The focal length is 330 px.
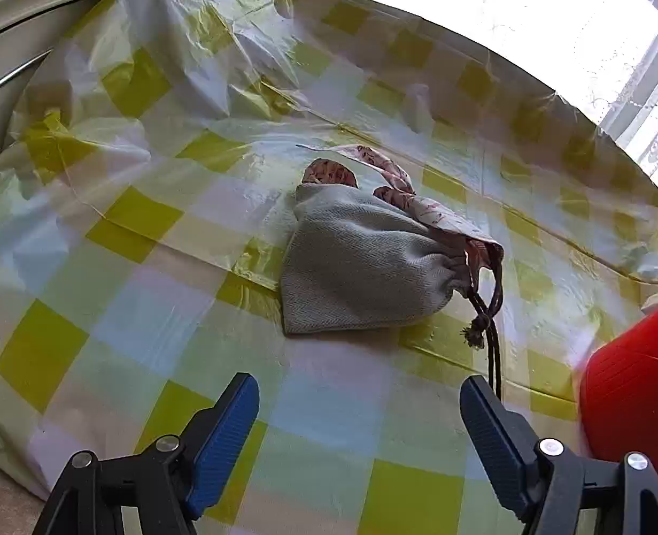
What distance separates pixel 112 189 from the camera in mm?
213

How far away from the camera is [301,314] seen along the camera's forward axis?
185 mm

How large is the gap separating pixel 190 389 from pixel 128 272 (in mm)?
87

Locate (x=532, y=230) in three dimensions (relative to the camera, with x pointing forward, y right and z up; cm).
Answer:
(35.5, 25.2, 5.1)

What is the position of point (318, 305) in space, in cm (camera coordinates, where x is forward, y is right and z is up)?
(18.8, -0.6, -2.2)

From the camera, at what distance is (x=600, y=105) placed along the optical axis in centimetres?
44.7

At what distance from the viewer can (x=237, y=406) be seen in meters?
0.09

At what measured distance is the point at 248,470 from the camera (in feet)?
0.42

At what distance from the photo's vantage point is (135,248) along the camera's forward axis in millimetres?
191

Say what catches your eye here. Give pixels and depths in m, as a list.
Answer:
- grey drawstring pouch [364,263]: 0.183 m
- checked tablecloth [149,295]: 0.174 m

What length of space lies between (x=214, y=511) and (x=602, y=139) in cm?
66.9

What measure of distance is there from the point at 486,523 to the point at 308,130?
380 millimetres

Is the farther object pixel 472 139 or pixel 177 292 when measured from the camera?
pixel 472 139

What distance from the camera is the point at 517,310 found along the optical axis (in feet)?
0.81

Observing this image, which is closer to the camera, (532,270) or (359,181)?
(359,181)

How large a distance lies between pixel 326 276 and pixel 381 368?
0.204 feet

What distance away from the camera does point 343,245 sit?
184 millimetres

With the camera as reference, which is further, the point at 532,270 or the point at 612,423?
the point at 532,270
